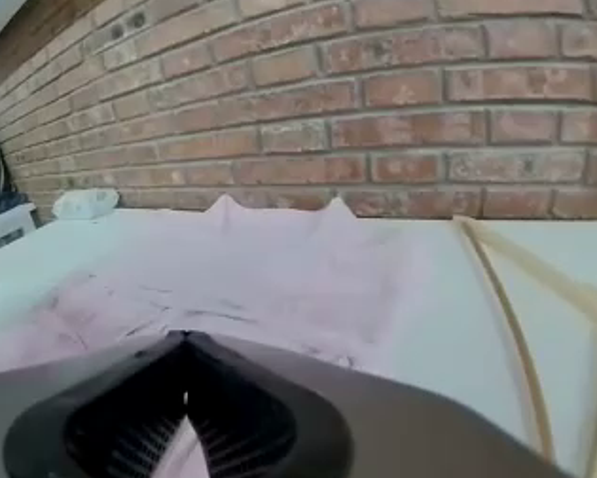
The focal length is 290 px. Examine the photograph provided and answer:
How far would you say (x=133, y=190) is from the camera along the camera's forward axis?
24.83 inches

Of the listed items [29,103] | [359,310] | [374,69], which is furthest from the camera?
[29,103]

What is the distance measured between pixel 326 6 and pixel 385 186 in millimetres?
287

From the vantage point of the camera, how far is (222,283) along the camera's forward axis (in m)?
0.381

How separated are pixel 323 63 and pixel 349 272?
30.2cm

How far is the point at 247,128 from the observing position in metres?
0.484

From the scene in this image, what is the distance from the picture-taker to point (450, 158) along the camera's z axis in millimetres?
430

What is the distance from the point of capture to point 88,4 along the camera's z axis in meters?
0.404

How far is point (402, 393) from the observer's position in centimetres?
8.2

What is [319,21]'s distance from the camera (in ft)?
1.229

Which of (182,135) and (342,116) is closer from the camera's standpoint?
(342,116)

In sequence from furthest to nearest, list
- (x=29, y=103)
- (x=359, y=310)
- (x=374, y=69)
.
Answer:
(x=29, y=103) → (x=374, y=69) → (x=359, y=310)

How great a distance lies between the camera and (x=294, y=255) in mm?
412

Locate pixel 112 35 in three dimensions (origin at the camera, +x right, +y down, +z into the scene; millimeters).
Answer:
(-373, -451, 436)

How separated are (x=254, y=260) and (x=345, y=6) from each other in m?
0.392

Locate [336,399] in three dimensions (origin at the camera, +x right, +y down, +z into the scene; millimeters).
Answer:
(12, 43, 78)

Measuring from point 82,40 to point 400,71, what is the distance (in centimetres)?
70.2

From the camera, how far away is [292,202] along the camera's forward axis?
20.93 inches

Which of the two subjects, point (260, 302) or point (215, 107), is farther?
point (215, 107)

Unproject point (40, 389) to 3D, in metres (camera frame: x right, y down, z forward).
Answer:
(-0.063, 0.045, 0.053)

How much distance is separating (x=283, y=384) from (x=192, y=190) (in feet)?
1.841

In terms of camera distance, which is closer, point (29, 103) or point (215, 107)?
point (215, 107)

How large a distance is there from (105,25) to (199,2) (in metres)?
0.265
